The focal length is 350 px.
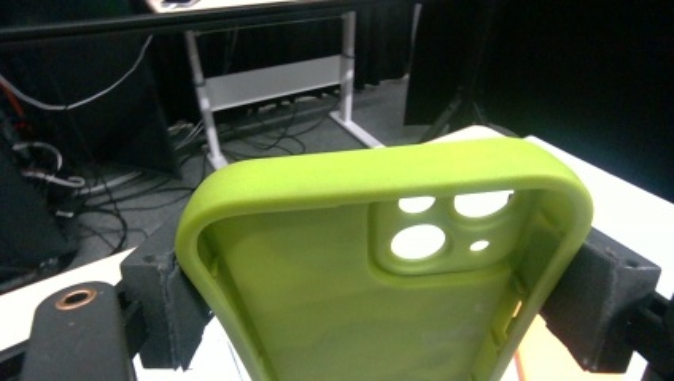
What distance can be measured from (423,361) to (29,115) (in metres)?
1.603

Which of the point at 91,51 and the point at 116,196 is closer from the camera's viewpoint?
the point at 91,51

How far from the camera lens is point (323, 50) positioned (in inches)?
74.64

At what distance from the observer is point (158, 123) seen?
123.9 cm

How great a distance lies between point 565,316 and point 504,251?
1.9cm

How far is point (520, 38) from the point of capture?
118.7cm

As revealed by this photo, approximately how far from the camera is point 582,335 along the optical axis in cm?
7.4

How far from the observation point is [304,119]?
6.619 feet

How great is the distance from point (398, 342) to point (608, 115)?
1.157 m

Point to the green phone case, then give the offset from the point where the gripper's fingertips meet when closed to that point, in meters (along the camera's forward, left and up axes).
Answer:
(382, 269), offset (-0.028, -0.002, -0.012)

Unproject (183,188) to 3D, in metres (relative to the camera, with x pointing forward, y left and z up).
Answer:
(1.525, 0.680, 0.012)

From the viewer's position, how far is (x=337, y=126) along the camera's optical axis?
197.1 centimetres

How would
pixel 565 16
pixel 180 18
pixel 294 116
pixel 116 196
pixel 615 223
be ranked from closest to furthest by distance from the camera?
pixel 615 223, pixel 180 18, pixel 565 16, pixel 116 196, pixel 294 116

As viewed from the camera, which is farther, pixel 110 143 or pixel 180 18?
pixel 110 143

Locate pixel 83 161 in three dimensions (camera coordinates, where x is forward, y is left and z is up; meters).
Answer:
(1.333, 0.988, 0.116)

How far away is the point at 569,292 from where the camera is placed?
7.6 cm

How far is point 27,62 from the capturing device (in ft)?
3.494

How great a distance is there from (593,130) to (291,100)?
1623 millimetres
